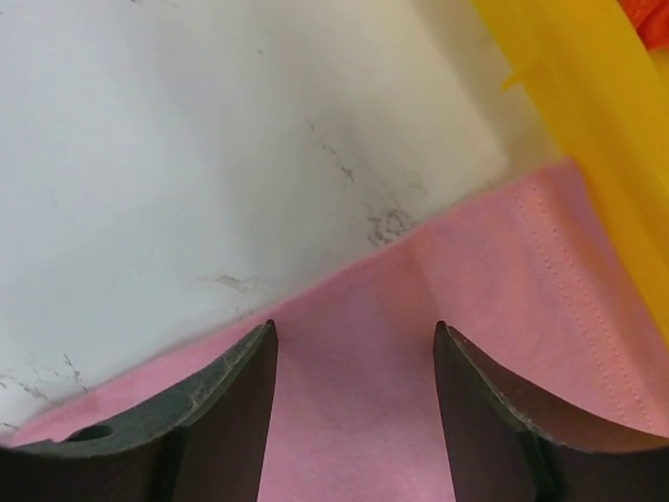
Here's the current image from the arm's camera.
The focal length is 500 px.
The distance between the lens and the surface at (465,160) is 15.1 cm.
From the lens, the surface at (284,116) is about 15.3 cm away.
Of the surface at (37,26) and the surface at (506,434), nearest the camera position is the surface at (506,434).
The estimated depth of the surface at (448,74) from the camera is 15.0 cm.
The camera's distance to the surface at (601,360) comes out to 15.1 cm.
